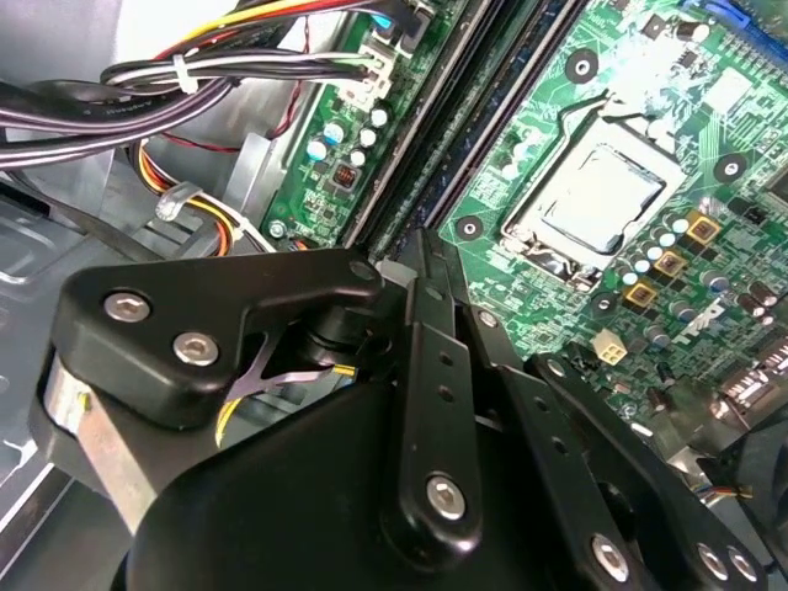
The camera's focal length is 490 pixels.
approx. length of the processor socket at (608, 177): 7.2 centimeters
